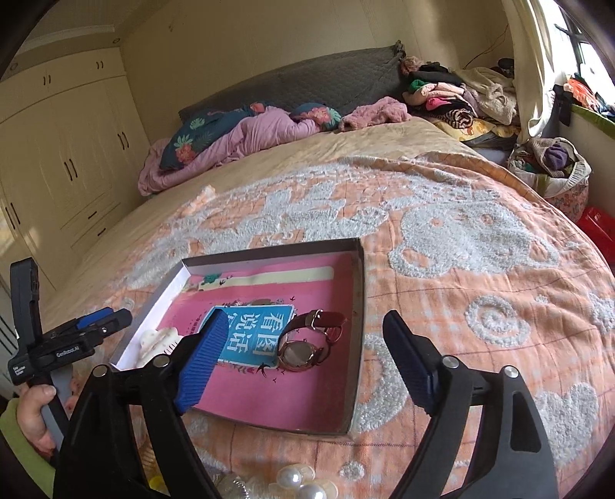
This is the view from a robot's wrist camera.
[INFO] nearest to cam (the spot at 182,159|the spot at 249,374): the spot at 249,374
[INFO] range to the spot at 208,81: 176.5 cm
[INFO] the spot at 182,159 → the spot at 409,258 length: 150.2 cm
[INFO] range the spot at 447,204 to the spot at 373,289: 24.2 cm
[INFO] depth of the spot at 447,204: 36.2 cm
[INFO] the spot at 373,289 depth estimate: 26.0 cm
